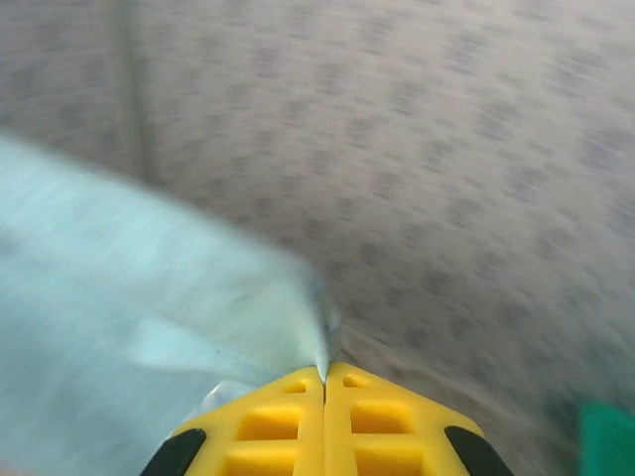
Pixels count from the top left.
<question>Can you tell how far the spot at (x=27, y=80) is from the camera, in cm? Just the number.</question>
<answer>61.6</answer>
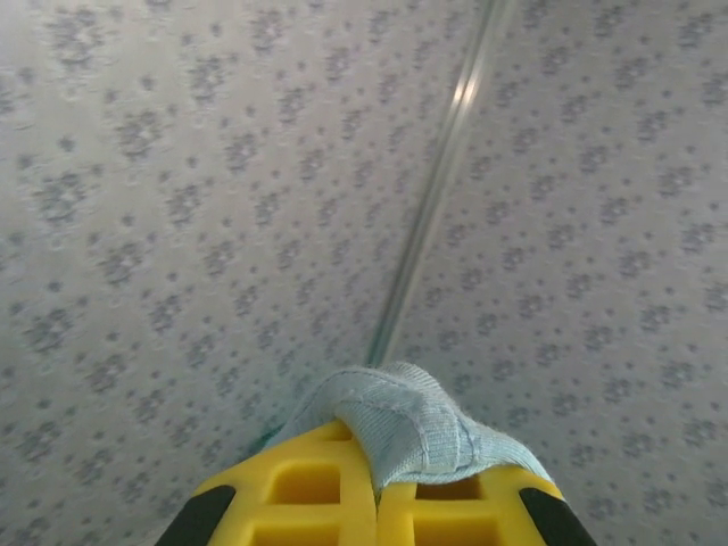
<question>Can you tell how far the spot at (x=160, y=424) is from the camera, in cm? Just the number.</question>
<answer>57.3</answer>
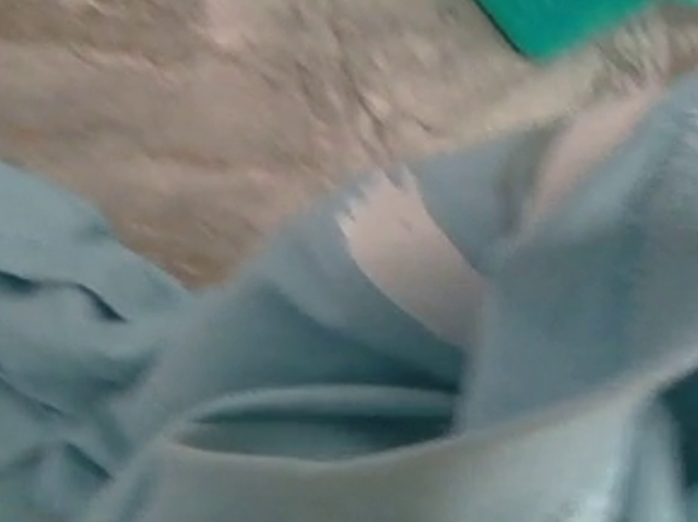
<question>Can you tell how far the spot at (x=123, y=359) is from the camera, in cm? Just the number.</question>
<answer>28.6</answer>
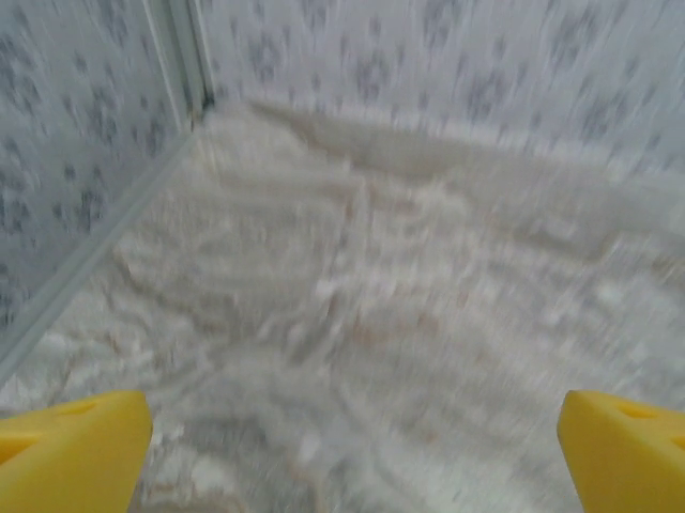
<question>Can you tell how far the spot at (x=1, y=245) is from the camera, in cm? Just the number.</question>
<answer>29.5</answer>
